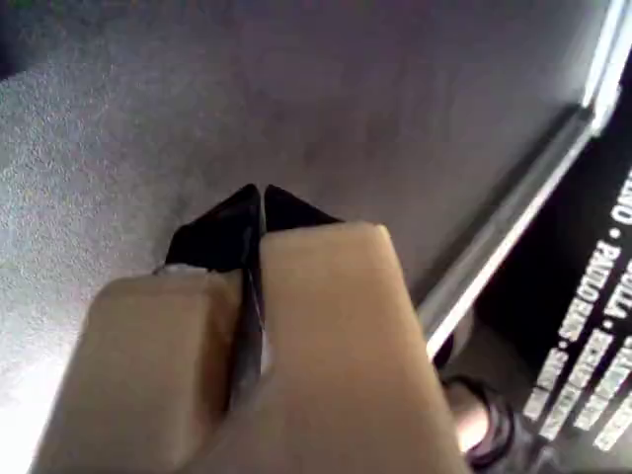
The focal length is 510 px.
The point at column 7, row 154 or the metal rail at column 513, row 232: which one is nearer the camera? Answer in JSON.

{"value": "point at column 7, row 154"}

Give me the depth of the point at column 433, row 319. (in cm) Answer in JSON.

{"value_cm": 47.6}

